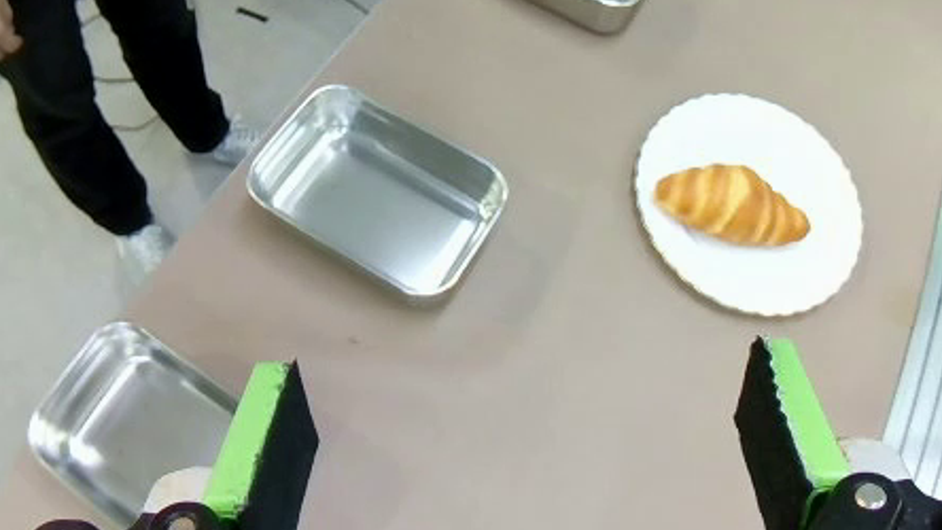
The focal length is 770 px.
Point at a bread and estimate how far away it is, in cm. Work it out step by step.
Position in the image: (724, 200)
Edges: (733, 166), (733, 242)
Span in pixels = 242 - 166 = 76 px
Real span: about 6.6 cm
Distance = focal length * real span / span in pixels = 770 * 6.6 / 76 = 66.9 cm
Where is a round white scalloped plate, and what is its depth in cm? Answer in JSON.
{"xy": [756, 134], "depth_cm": 69.9}
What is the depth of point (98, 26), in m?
1.788
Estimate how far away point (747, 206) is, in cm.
62.3
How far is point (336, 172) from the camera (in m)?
0.644
